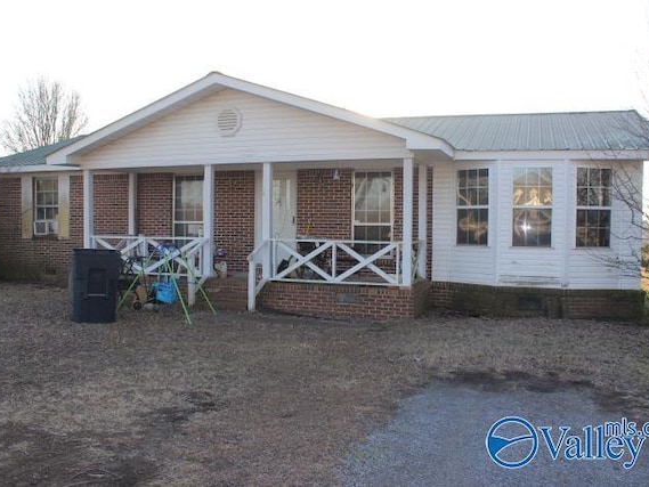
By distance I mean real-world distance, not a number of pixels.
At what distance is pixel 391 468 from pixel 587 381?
3.39 meters

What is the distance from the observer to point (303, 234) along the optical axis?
42.1ft

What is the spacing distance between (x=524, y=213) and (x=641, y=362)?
14.0ft

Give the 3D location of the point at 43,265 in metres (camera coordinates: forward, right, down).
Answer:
(15.14, -6.76, 0.52)

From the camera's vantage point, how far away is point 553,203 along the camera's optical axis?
11.2 meters

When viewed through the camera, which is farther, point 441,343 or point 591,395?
point 441,343

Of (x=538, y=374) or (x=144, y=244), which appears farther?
(x=144, y=244)

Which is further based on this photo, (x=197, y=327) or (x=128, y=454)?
(x=197, y=327)

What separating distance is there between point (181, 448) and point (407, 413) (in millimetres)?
2034

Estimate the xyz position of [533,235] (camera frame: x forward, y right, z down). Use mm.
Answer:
(11366, 3744, -143)

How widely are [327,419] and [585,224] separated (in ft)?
25.4

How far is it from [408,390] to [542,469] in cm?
212

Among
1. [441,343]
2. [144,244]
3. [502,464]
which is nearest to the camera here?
[502,464]

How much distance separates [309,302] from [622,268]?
18.0 ft

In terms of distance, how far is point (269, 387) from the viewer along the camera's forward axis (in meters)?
6.41

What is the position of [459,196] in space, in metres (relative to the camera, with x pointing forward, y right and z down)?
(11.92, 2.54, -0.88)

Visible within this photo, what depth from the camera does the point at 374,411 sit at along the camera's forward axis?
18.5 feet

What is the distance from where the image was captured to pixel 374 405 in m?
5.82

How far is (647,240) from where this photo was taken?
11.1m

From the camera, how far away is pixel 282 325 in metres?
9.79

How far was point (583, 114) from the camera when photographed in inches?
557

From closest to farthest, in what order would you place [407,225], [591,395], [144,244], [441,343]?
[591,395], [441,343], [407,225], [144,244]

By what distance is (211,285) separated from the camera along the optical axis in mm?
11472
